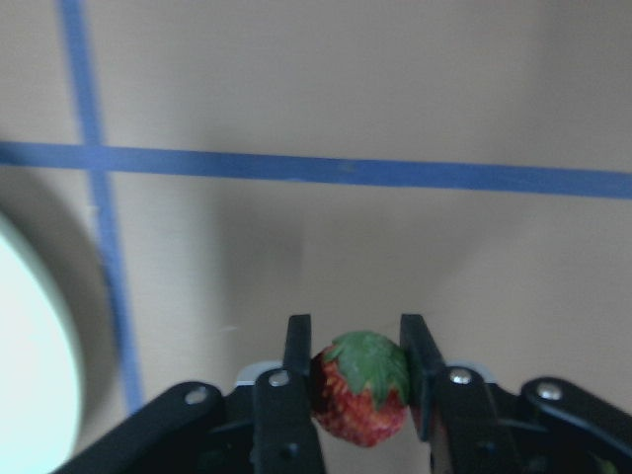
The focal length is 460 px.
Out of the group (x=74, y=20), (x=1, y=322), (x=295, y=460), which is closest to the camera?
(x=295, y=460)

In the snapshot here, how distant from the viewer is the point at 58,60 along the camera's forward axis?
0.537 feet

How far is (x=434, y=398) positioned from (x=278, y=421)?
0.040 m

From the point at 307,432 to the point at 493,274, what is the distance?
117mm

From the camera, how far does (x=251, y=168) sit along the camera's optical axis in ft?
0.562

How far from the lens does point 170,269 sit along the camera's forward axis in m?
0.188

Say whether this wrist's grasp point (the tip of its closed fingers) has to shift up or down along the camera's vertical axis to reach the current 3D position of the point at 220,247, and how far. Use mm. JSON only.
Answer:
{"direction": "up", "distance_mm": 34}

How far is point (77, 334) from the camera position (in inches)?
7.99

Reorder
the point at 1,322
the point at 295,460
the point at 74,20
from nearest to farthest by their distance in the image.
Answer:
the point at 295,460, the point at 74,20, the point at 1,322

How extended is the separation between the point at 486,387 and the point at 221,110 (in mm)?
124

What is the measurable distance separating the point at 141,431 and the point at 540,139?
0.490 feet

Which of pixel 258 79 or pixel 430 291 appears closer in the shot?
pixel 258 79

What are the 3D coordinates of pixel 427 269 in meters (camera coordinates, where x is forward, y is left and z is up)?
(0.179, -0.040, -0.013)

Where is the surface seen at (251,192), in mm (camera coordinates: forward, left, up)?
(175, 27, 16)

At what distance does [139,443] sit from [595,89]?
167 millimetres

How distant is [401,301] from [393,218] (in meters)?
0.035

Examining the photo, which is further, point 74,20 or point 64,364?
point 64,364

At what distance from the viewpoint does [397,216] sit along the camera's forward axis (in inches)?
6.82

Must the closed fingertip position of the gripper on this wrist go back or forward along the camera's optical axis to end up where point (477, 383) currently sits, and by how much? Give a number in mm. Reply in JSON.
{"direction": "back", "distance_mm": 52}

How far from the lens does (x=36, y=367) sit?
0.198 meters

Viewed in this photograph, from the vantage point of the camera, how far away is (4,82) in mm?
168

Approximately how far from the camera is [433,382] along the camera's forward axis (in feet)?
0.380

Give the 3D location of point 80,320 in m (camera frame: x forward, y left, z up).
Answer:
(0.200, 0.106, -0.037)

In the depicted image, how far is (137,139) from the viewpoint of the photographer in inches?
6.74

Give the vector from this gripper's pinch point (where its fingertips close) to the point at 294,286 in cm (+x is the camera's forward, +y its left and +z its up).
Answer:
(2.7, 2.3, 1.8)

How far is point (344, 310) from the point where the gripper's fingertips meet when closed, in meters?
0.031

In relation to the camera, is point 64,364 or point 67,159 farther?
point 64,364
